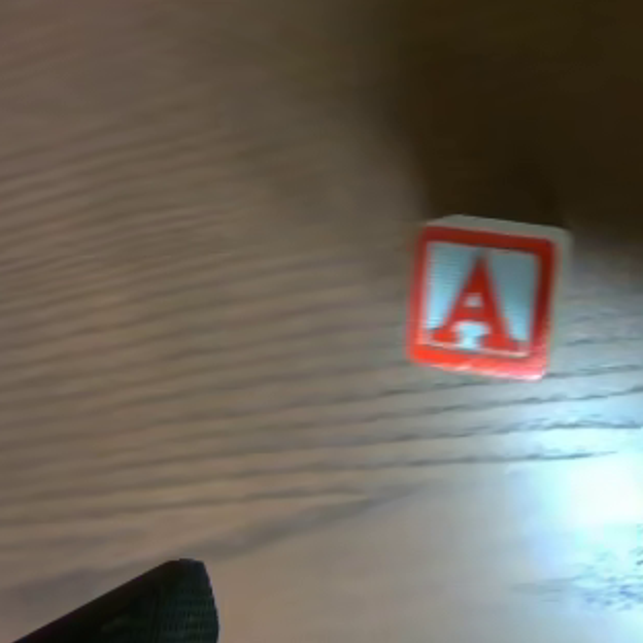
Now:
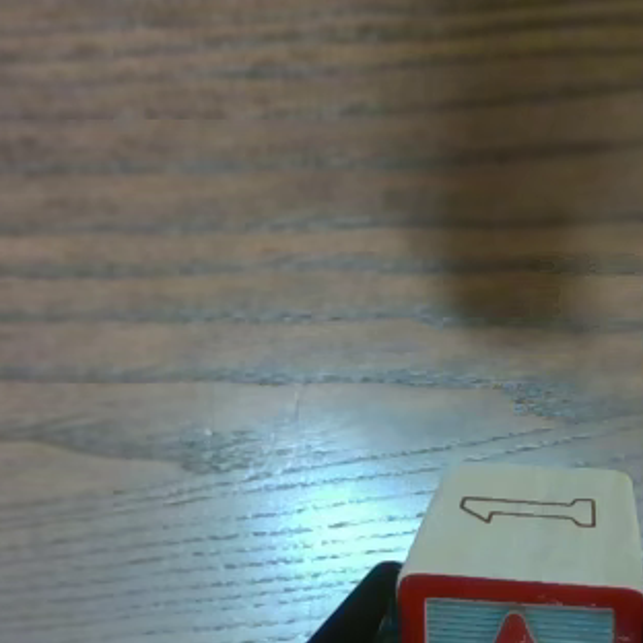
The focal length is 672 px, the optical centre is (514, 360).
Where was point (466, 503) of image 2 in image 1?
moved
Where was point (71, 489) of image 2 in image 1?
out of view
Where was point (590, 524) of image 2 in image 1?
moved
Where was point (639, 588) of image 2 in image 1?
on the gripper
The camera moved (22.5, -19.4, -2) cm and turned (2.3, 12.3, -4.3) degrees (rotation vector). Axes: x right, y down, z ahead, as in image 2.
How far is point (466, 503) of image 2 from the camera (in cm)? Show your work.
In image 1: it moved, so can't triangulate
Estimated depth: about 9.3 cm
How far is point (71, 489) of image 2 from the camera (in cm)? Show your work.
In image 1: out of view, so can't triangulate
Estimated depth: about 15.8 cm
